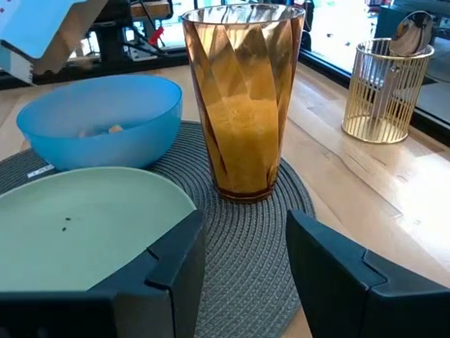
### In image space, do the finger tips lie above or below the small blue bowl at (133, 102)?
below

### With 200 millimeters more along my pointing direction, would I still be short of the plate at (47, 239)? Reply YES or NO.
NO

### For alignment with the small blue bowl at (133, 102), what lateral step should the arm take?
left: 136 millimeters

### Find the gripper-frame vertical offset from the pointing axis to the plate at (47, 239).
down: 88 millimeters

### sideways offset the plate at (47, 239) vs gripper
left: 162 millimeters

